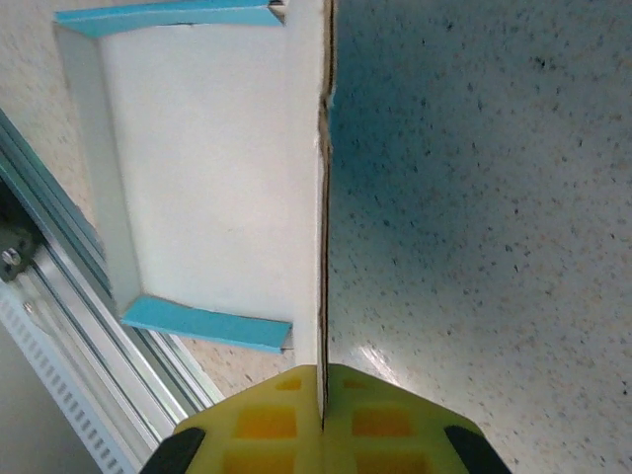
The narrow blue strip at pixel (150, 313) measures two centimetres across.
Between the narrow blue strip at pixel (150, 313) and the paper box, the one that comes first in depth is the paper box.
